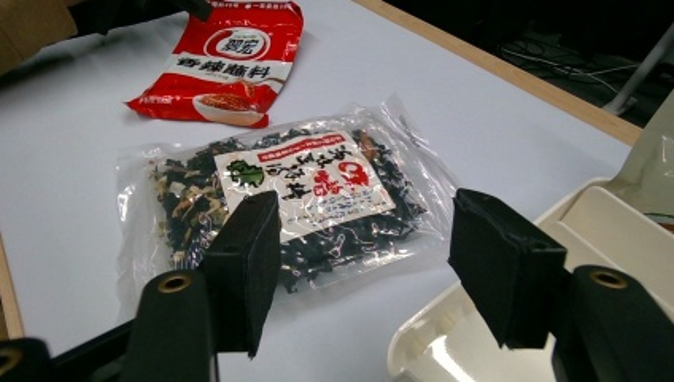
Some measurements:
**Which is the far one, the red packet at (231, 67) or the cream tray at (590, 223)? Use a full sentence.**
Between the red packet at (231, 67) and the cream tray at (590, 223), the object deeper in the scene is the red packet.

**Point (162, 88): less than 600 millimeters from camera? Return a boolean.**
true

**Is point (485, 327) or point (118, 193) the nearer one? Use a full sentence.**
When point (485, 327) and point (118, 193) are compared by distance to the camera, the closer is point (485, 327).

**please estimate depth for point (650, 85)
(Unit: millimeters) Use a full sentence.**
The camera's distance to point (650, 85) comes out to 1631 millimeters.

